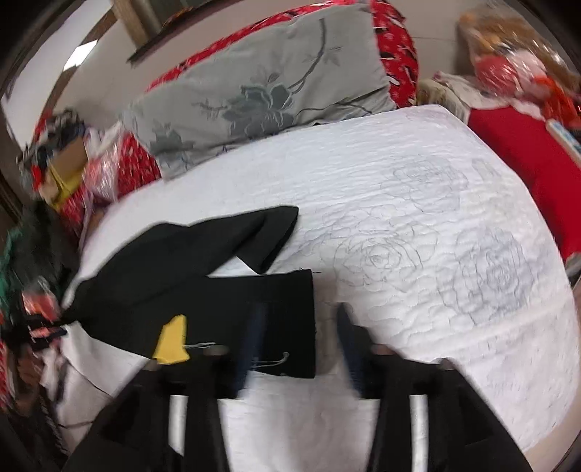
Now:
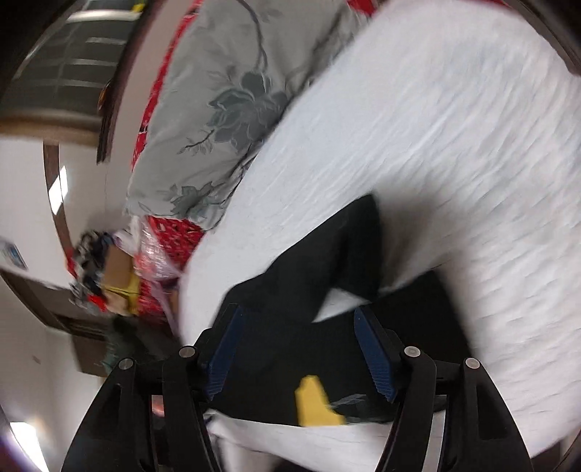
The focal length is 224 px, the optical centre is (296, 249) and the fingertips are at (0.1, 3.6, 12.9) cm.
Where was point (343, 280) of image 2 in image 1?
[243, 252]
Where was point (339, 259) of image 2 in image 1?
[251, 237]
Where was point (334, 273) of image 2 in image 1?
[239, 245]
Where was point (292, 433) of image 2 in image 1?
[140, 365]
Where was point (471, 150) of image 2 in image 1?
[381, 218]
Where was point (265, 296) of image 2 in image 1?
[181, 243]
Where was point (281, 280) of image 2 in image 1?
[200, 237]
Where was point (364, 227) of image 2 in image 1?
[279, 221]
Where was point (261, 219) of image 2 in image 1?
[211, 191]
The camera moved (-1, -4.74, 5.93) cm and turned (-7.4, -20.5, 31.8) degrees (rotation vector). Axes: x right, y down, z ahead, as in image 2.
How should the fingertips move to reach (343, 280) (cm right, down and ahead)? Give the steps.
Same point in image 1: (243, 252)
Lens distortion: small
Corrected for the turn = (243, 252) rotated by (7.4, 20.5, -31.8) degrees = (322, 230)
Parallax in y = 230 - 280 = -50 px
Pixels from centre = 230 - 249 = -19 px
Depth = (focal length * move down - pixels from centre * move ahead) / parallax = (224 * (-4.74) - (-19) * 5.93) / (-50) = (-1061.76 - (-112.67)) / (-50) = -949.09 / (-50) = 19.0 cm
Right of the camera = (x - centre x) * depth / focal length = (343 - 296) * 19.0 / 224 = 4.0 cm
Down from the camera = (y - centre y) * depth / focal length = (280 - 249) * 19.0 / 224 = 2.6 cm
Offset = (right, down, depth) - fingertips = (4.0, 2.6, 19.0) - (0.1, 3.6, 12.9) = (3.9, -1.0, 6.1) cm
Would closing now pinch that exact spot? no
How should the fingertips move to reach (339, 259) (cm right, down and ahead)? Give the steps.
Same point in image 1: (251, 237)
Lens distortion: small
Corrected for the turn = (251, 237) rotated by (7.4, 20.5, -31.8) degrees = (320, 213)
Parallax in y = 213 - 259 = -46 px
Pixels from centre = 213 - 249 = -36 px
Depth = (focal length * move down - pixels from centre * move ahead) / parallax = (224 * (-4.74) - (-36) * 5.93) / (-46) = (-1061.76 - (-213.48)) / (-46) = -848.28 / (-46) = 18.4 cm
Right of the camera = (x - centre x) * depth / focal length = (339 - 296) * 18.4 / 224 = 3.5 cm
Down from the camera = (y - centre y) * depth / focal length = (259 - 249) * 18.4 / 224 = 0.8 cm
Offset = (right, down, depth) - fingertips = (3.5, 0.8, 18.4) - (0.1, 3.6, 12.9) = (3.4, -2.8, 5.5) cm
Would closing now pinch that exact spot? no
